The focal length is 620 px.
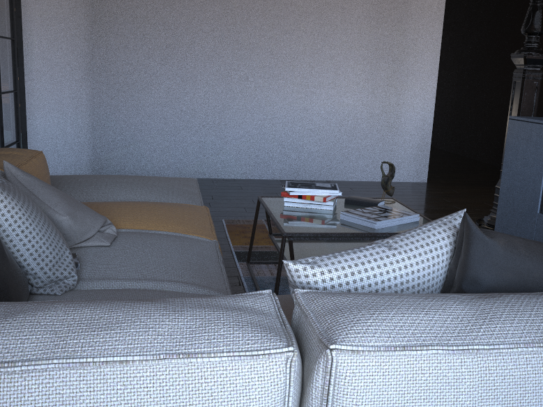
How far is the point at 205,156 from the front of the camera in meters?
6.05

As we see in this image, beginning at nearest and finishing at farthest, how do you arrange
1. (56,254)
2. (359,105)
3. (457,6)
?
1. (56,254)
2. (359,105)
3. (457,6)

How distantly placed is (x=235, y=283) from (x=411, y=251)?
1.90 meters

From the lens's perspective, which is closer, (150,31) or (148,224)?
(148,224)

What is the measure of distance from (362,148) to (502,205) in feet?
7.27

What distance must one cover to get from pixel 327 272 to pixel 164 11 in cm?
500

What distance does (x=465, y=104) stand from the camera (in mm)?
8829

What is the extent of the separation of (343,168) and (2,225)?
191 inches

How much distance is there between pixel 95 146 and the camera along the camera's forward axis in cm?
587

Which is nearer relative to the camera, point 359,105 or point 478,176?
point 359,105

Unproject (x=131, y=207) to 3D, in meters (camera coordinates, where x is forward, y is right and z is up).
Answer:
(2.85, -0.64, -0.02)

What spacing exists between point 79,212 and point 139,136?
152 inches

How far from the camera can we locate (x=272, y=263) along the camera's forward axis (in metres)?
3.40

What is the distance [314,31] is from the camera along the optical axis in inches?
235

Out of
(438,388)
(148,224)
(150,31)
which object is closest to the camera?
(438,388)

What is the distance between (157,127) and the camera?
19.4ft

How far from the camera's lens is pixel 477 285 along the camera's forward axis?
4.26 ft

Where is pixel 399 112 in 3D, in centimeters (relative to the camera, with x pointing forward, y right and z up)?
(627, 130, 92)

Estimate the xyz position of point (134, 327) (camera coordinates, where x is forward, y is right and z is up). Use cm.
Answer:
(96, -21, -19)

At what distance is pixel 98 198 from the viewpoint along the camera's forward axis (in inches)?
127

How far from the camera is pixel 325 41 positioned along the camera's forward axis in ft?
19.7

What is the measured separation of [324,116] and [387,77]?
74 cm

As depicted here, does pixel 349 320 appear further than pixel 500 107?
No
